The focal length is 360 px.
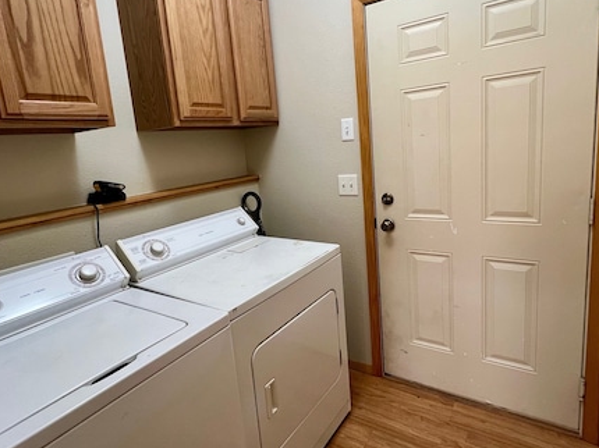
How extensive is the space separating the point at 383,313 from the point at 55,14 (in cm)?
193

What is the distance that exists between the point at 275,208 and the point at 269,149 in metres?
0.36

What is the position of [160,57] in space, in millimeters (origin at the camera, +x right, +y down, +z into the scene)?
(-584, -704, 1448)

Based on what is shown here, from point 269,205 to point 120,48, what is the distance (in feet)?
3.77

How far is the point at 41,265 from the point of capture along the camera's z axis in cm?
123

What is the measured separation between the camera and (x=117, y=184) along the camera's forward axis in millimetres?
1556

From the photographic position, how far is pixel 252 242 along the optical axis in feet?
6.04

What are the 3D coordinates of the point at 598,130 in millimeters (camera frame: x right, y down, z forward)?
(1096, -350, 1295)

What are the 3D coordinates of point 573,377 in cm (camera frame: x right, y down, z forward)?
(116, 65, 156)

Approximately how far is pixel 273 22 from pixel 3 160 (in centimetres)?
144

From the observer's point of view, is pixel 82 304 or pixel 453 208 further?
pixel 453 208

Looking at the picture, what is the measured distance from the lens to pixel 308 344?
147cm

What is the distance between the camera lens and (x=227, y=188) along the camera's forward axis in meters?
2.08

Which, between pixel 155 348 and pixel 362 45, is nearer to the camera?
pixel 155 348

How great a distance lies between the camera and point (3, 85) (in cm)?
101

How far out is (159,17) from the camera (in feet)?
4.59

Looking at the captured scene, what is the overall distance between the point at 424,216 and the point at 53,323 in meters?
1.54

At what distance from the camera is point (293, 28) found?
186 centimetres

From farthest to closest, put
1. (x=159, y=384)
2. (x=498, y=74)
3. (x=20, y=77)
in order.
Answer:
(x=498, y=74) > (x=20, y=77) > (x=159, y=384)

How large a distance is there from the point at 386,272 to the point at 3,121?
1.70 meters

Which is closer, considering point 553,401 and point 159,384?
point 159,384

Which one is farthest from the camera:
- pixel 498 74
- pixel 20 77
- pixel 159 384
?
pixel 498 74

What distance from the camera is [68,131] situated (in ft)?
4.51
